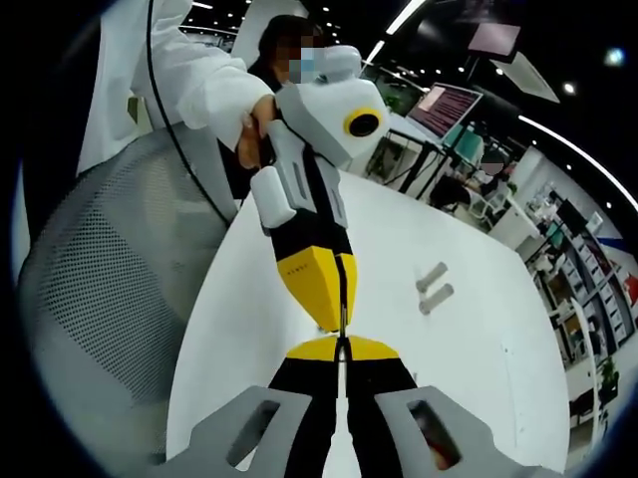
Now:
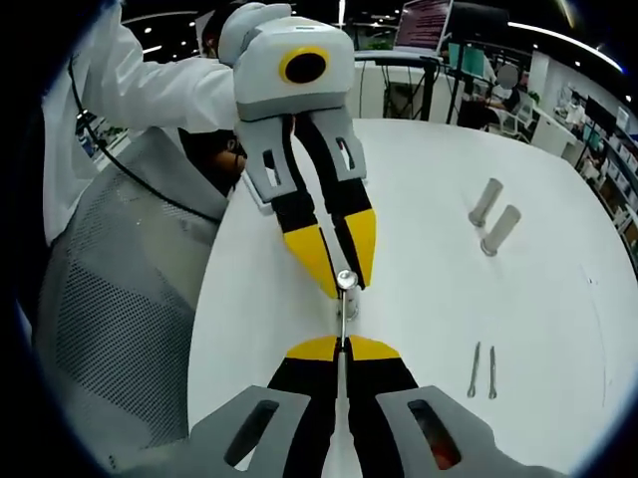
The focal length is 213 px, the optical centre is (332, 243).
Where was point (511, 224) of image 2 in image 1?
[445, 296]
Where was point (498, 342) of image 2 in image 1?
[420, 372]
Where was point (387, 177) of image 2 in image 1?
[363, 237]
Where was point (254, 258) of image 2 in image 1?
[255, 269]
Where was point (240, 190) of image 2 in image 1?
[247, 204]
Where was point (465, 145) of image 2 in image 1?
[429, 225]
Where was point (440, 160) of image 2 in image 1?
[406, 234]
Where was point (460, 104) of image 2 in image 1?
[440, 177]
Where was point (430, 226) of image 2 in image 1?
[385, 283]
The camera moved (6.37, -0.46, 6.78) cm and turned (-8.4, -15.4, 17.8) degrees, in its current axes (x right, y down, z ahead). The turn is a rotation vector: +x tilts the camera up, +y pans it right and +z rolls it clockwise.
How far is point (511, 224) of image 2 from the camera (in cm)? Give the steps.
Match in image 1: (445, 296)
Lens distortion: too large to triangulate
Depth: about 15.6 cm
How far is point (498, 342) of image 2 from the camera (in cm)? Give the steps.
Match in image 1: (420, 372)
Lens distortion: too large to triangulate
Depth: about 13.9 cm
